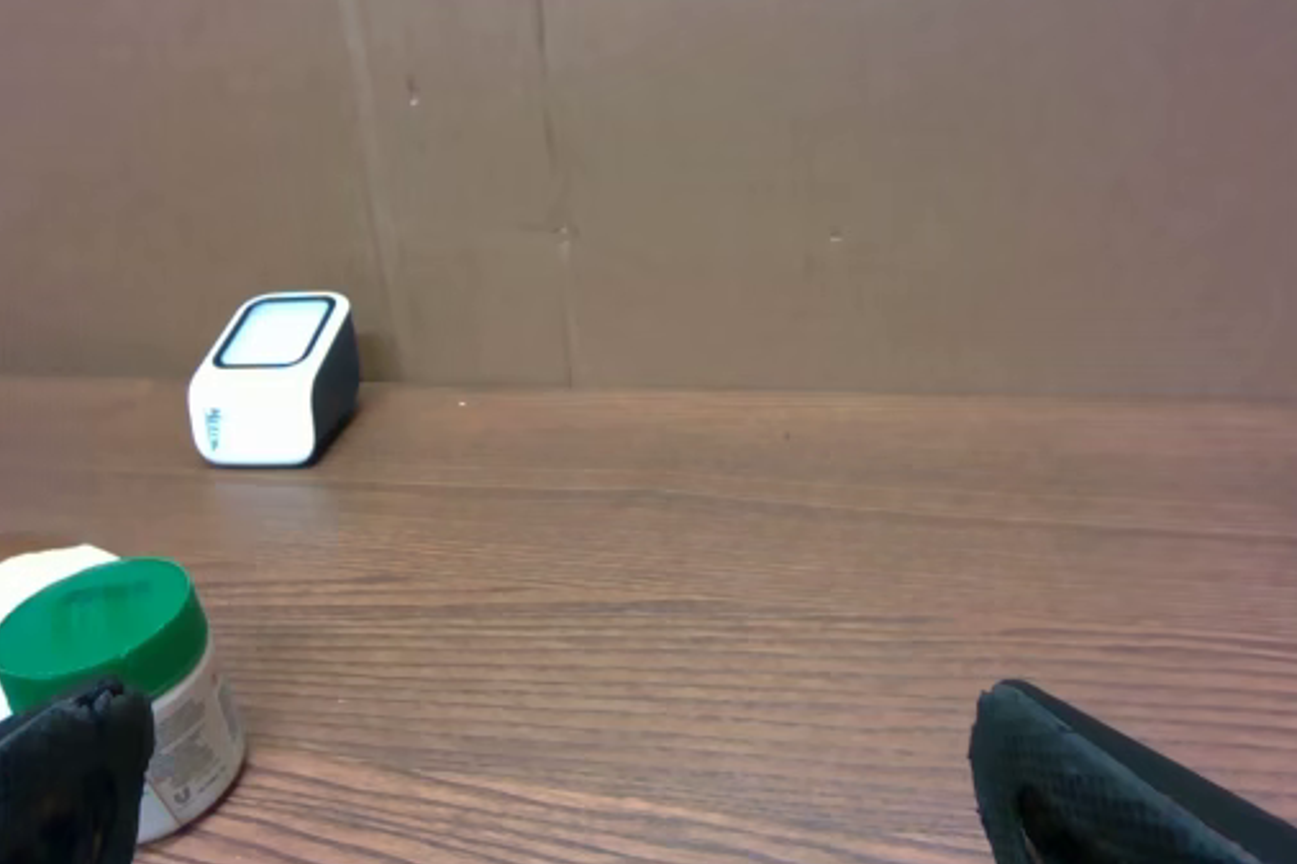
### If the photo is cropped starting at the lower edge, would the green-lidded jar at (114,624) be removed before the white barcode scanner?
yes

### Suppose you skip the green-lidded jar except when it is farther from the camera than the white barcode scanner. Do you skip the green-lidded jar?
yes

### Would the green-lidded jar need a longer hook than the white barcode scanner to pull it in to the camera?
no

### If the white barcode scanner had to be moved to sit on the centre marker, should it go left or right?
right

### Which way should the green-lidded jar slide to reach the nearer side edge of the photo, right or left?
left

